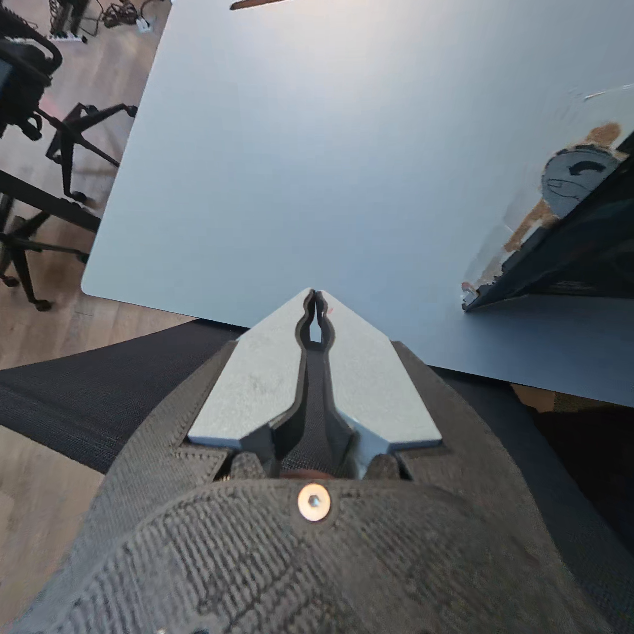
(1) How far is the spot at 277,420 from where the picture was taken?
a. 6.9 centimetres b. 14.6 centimetres
Solution: a
(2) How far is the spot at 599,166 from where the picture was taken?
a. 6.0 centimetres b. 3.7 centimetres c. 9.6 centimetres d. 15.3 centimetres
Solution: c
(3) How far is the spot at 442,382 from where the picture was taken?
a. 7.9 centimetres b. 15.0 centimetres
Solution: a
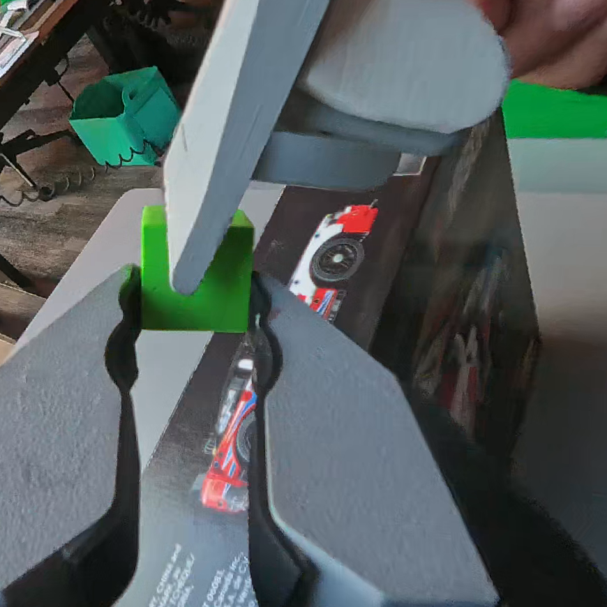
(4) How far is the spot at 467,502 from where the picture was taken?
a. 4.2 centimetres b. 7.9 centimetres
Solution: b
(5) How far is the spot at 550,561 from where the picture was taken?
a. 7.3 centimetres b. 1.2 centimetres c. 2.2 centimetres d. 4.0 centimetres
Solution: a
(6) How far is the spot at 259,47 from where the picture was taken?
a. 22.8 centimetres b. 109.3 centimetres c. 10.4 centimetres d. 50.0 centimetres
Solution: c
